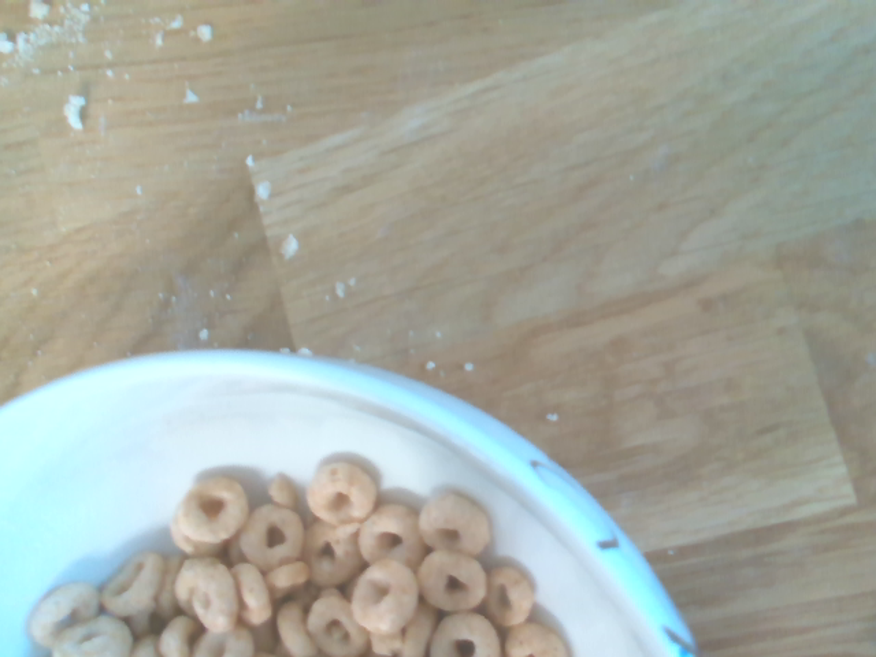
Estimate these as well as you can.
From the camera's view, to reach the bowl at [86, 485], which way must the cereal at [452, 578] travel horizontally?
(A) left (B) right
(A) left
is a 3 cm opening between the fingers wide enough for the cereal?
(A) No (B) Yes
(B) Yes
